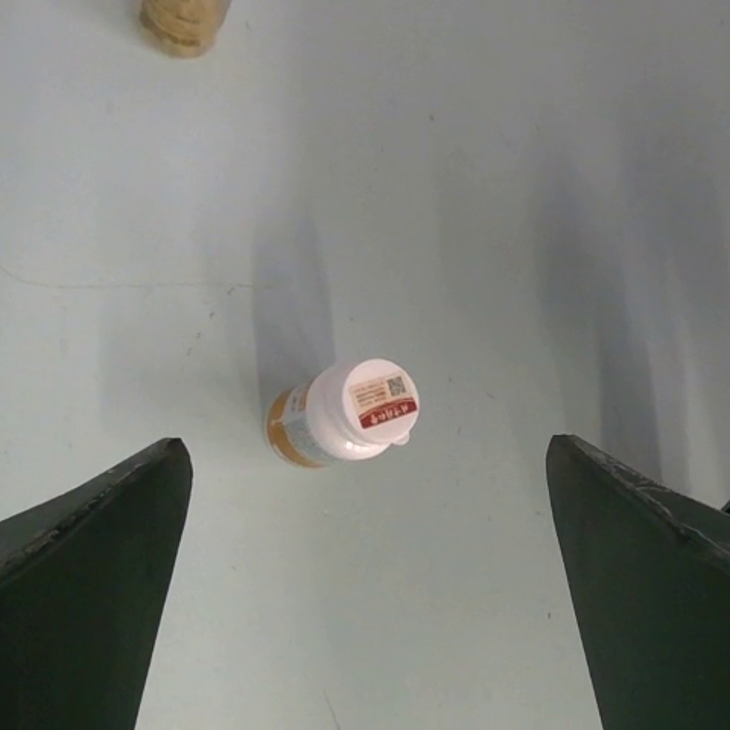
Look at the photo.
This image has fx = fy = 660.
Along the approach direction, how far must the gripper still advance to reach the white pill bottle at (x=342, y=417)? ~3.6in
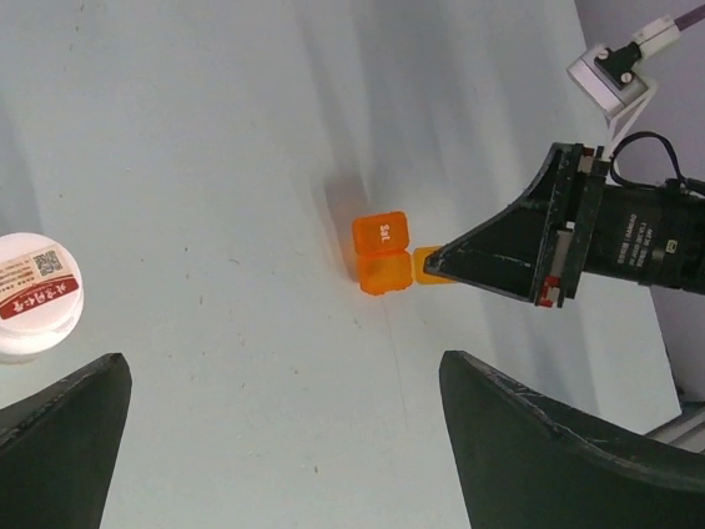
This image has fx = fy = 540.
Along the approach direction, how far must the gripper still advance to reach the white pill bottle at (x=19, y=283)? ~2.1in
